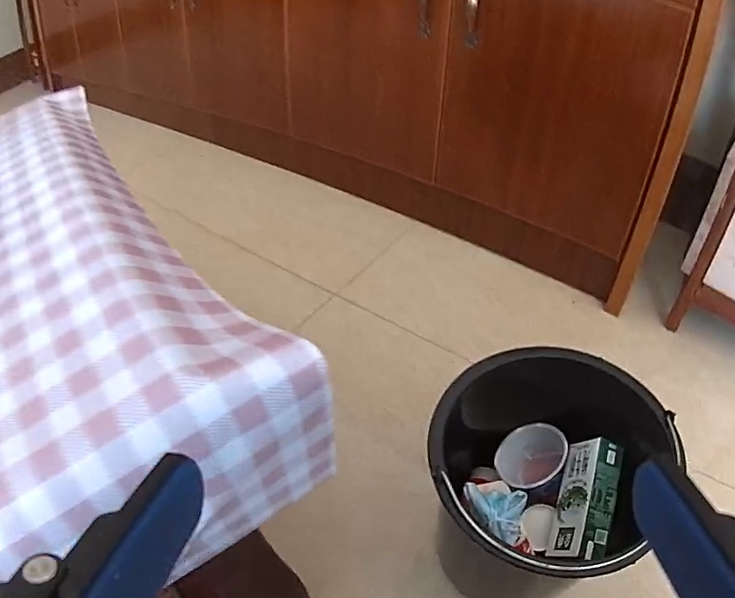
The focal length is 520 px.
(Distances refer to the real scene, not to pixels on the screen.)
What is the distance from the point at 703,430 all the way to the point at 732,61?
769 mm

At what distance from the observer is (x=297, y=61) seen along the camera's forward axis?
3.287ft

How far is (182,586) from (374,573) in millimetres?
229

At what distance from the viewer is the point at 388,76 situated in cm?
89.7

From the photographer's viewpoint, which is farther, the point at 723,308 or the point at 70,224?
the point at 723,308

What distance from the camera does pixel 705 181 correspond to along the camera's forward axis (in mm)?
1004

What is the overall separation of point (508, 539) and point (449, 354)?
39.6 cm

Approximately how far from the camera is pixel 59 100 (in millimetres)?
501

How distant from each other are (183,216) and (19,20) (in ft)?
6.390

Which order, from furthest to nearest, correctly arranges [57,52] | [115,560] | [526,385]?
1. [57,52]
2. [526,385]
3. [115,560]

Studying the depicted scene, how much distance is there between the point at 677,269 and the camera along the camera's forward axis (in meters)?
0.978

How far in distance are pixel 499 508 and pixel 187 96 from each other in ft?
4.228

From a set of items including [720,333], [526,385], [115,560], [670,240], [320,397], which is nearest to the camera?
[115,560]

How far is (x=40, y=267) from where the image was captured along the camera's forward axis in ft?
0.858

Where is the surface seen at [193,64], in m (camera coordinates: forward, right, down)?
(1.204, -0.464, -0.609)

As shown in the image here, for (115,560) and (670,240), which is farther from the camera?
(670,240)

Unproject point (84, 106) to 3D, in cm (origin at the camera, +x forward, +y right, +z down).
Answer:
(51.0, -33.5, -22.4)

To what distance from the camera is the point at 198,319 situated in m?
0.253

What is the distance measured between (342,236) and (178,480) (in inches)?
37.62

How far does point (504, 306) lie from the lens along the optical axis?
0.894m

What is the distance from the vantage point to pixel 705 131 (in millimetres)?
942

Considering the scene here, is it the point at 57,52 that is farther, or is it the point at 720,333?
the point at 57,52

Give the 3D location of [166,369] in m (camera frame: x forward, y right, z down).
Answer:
(0.207, -0.086, 0.029)
